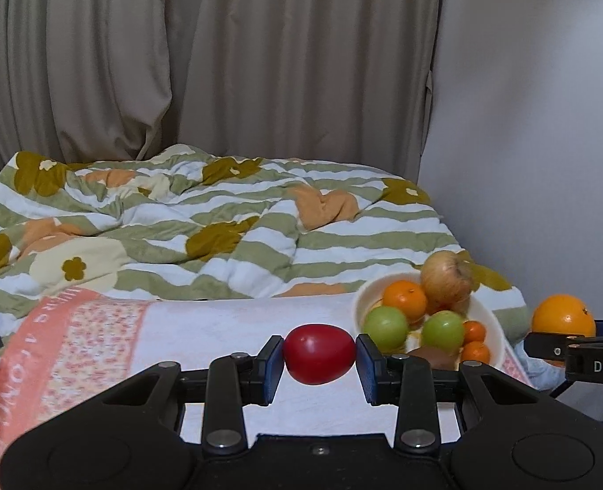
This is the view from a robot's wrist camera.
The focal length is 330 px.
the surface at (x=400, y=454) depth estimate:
5.4 centimeters.
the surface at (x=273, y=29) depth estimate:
114.0 centimeters.
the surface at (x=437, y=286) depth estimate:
37.5 centimeters.
